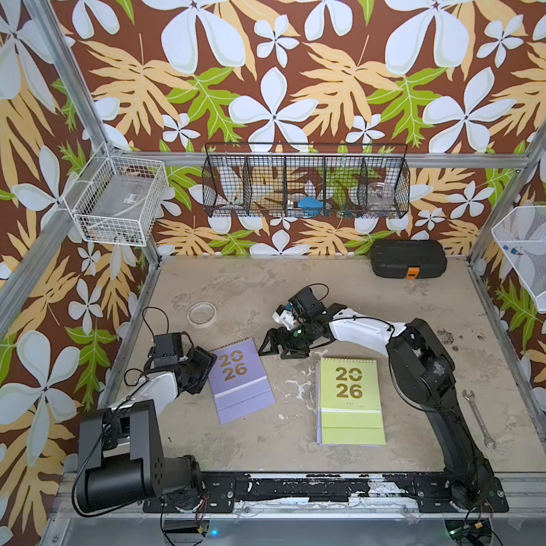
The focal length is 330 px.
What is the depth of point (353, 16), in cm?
70.8
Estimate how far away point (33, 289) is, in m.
0.645
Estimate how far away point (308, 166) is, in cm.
95.4
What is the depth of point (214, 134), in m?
0.909
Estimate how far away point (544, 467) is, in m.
0.802
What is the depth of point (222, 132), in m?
0.906
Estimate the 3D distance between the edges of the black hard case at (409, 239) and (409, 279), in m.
0.168
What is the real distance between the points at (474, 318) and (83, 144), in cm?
123.6
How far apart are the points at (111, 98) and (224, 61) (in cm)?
31.4
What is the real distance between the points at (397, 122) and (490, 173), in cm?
35.5
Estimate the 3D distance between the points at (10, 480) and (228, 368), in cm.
48.9
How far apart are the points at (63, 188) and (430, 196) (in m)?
1.024
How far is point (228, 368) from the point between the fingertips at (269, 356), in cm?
12.1
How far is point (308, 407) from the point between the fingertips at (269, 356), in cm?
17.6
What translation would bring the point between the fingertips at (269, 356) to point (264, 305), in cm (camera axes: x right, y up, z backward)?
-3.2, 13.8, -16.2
